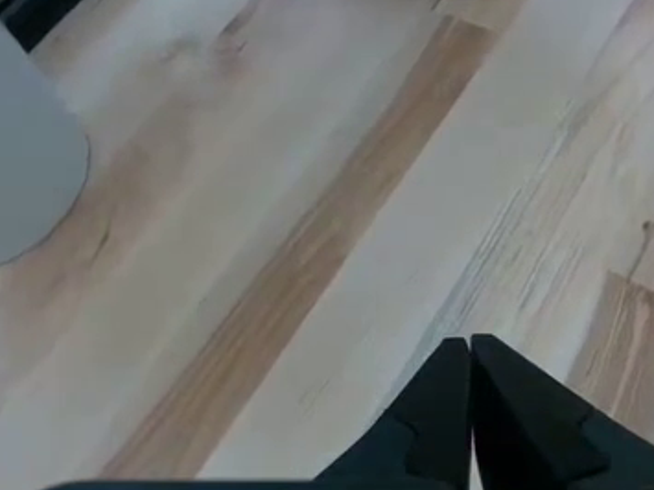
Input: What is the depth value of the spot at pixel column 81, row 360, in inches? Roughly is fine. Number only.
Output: 10
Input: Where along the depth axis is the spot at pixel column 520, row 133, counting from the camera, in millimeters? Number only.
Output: 244
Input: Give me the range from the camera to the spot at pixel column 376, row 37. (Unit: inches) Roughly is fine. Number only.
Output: 11
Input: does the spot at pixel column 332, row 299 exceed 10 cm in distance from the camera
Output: Yes
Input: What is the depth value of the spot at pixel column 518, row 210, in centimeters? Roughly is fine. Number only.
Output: 23
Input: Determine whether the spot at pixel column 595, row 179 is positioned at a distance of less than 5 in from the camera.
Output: No
